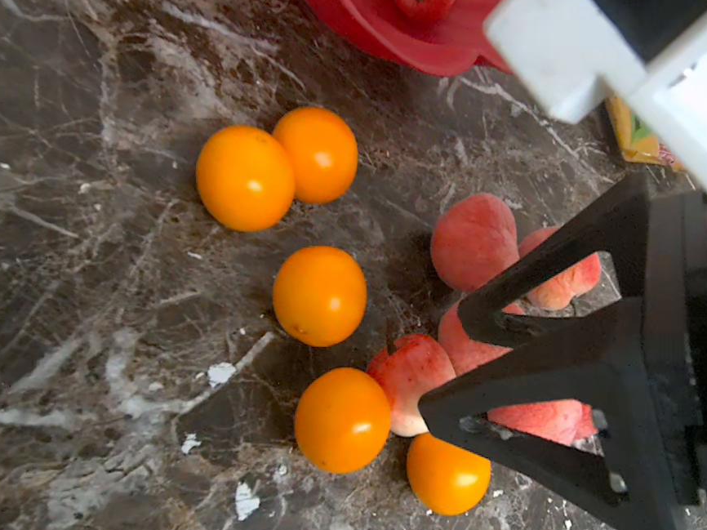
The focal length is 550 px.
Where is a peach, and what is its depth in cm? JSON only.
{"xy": [470, 244], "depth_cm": 23.7}
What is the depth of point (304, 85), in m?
0.238
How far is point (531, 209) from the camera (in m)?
0.337
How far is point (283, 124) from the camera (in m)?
0.200
